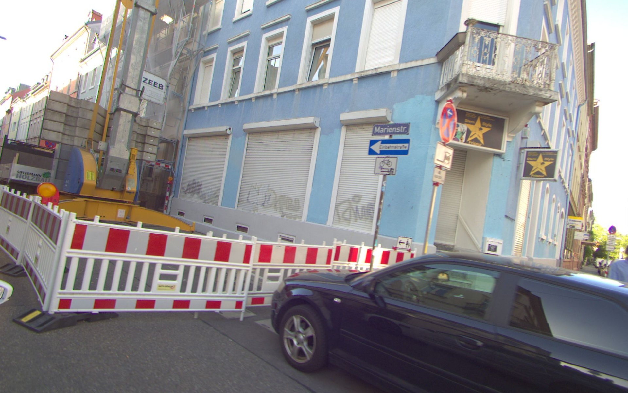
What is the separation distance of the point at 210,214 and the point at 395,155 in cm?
867

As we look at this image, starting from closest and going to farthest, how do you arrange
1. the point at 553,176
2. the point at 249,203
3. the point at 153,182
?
the point at 553,176, the point at 249,203, the point at 153,182

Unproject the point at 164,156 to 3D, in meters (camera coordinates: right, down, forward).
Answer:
(-7.37, -2.30, 15.71)

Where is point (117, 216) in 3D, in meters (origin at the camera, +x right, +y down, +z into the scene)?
(-6.03, 0.32, 9.85)

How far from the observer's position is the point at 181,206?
13.8 meters

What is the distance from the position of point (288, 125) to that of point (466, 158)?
5.02m

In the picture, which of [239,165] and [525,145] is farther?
[239,165]

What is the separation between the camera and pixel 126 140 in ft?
30.6

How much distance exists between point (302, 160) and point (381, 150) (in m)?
4.12

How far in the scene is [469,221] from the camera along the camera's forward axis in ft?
25.5

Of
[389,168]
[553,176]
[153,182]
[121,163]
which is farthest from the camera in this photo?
[153,182]

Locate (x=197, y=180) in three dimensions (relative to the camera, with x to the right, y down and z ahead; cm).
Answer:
(-482, -99, 1323)

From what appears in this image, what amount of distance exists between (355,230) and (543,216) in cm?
833

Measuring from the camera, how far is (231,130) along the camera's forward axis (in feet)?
39.6

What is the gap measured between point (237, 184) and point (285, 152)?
2.53m

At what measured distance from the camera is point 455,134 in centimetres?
500

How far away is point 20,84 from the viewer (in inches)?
2567

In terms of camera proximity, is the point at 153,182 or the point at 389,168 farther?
the point at 153,182

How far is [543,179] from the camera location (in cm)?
732

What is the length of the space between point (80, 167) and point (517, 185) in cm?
1153

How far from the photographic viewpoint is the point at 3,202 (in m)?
5.79

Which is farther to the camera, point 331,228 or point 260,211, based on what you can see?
point 260,211

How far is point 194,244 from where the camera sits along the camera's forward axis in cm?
968
